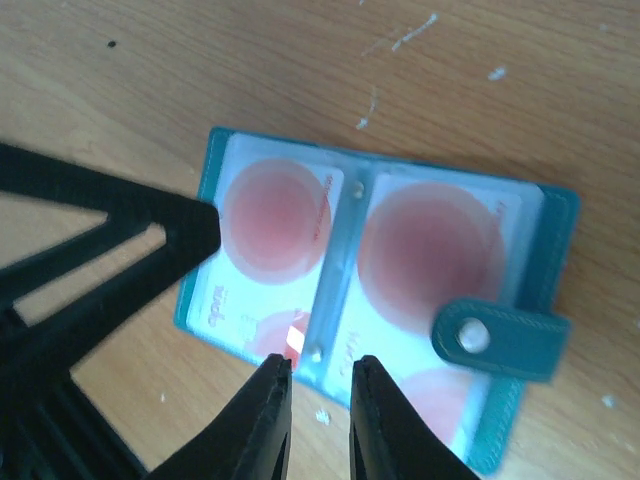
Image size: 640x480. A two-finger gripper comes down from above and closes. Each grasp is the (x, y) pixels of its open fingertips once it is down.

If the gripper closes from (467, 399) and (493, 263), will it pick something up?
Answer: Yes

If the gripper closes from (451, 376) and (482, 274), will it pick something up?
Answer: Yes

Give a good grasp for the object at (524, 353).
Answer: [[464, 396], [508, 266]]

